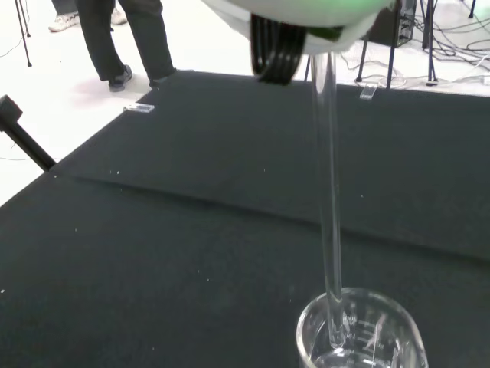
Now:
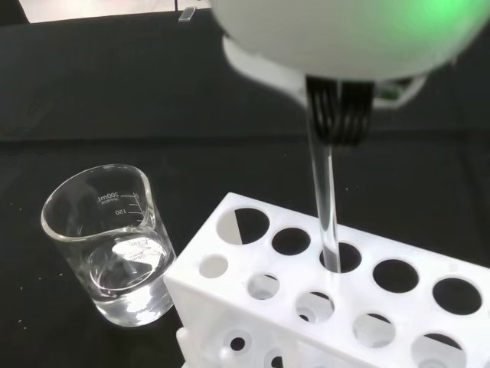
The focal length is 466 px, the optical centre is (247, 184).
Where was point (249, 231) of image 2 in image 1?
out of view
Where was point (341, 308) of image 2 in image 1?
out of view
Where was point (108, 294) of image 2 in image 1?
out of view
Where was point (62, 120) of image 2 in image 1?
[246, 191]
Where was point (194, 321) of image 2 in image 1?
out of view
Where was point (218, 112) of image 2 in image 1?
[415, 218]
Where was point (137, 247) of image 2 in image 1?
out of view
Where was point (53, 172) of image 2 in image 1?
[240, 249]
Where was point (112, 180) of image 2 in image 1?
[358, 309]
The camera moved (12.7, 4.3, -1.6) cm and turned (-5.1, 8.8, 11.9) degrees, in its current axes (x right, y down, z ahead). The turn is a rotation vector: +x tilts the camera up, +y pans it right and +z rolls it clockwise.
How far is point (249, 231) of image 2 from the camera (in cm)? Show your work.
Match in image 1: out of view, so can't triangulate
Depth ~ 29.0 cm
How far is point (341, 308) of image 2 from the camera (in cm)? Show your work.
Match in image 1: out of view, so can't triangulate
Depth ~ 21.9 cm
